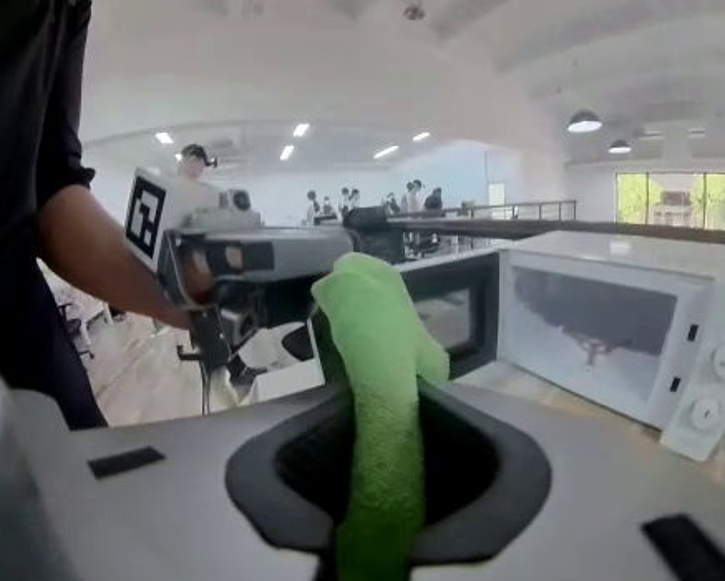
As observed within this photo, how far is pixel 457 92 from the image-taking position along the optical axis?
283.1 cm

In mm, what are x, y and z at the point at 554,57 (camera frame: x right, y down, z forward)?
(2848, -3455, 2152)

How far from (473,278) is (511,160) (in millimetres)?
5261

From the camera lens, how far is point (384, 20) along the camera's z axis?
2.09 metres

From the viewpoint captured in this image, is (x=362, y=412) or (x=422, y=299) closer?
(x=362, y=412)

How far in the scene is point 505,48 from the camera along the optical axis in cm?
234.9

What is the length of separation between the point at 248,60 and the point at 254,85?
0.30 meters

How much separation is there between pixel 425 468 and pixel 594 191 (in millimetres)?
6899

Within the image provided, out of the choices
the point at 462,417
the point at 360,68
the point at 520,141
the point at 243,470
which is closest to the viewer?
the point at 243,470

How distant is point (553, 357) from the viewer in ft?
1.35

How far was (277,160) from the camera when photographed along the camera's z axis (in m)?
4.00

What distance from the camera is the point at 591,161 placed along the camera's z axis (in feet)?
12.64

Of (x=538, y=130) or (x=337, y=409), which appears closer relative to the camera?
(x=337, y=409)

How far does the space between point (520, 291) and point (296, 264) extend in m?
0.44

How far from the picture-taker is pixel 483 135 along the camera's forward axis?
10.736 feet

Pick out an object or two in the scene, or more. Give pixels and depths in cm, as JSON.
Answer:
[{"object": "green cloth", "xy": [370, 316], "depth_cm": 10.1}]

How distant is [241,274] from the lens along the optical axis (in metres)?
0.17

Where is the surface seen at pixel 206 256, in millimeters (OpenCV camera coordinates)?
(-113, -22, 168)
